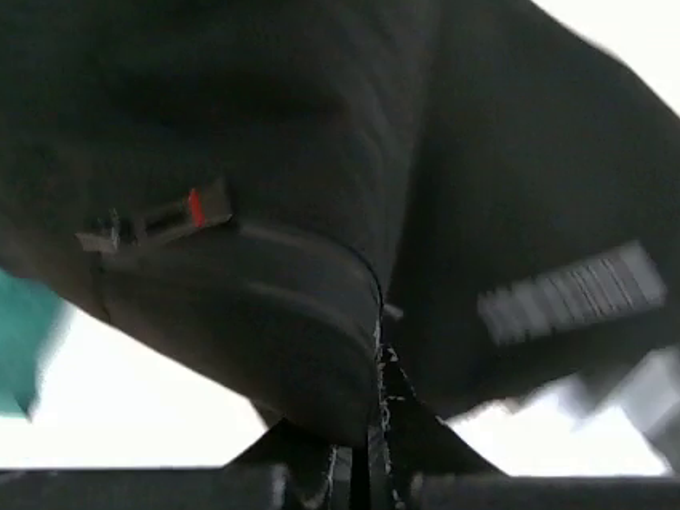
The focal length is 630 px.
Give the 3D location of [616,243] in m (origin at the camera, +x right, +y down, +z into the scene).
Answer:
(0.104, -0.004, 0.228)

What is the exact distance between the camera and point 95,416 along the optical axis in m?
0.27

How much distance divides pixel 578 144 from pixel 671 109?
42 mm

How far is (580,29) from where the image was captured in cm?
24.6

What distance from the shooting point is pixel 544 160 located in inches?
8.83

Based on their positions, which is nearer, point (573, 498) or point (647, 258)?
point (573, 498)

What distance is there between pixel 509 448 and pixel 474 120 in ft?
0.46

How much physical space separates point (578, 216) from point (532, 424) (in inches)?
3.65

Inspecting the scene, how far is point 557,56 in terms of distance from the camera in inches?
8.95

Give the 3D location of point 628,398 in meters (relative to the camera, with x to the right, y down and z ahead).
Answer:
(0.122, 0.061, 0.255)

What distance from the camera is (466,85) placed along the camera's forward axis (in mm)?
222

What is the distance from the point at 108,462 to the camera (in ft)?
0.87

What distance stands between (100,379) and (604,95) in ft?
0.76

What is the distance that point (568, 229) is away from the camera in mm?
226

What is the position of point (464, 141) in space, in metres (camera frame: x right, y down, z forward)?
(0.045, -0.041, 0.222)

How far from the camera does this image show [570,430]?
0.26 meters

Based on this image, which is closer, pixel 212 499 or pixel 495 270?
pixel 212 499

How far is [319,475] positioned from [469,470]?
0.062 ft

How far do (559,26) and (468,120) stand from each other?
51 millimetres

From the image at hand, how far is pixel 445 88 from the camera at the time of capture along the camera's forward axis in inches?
8.71
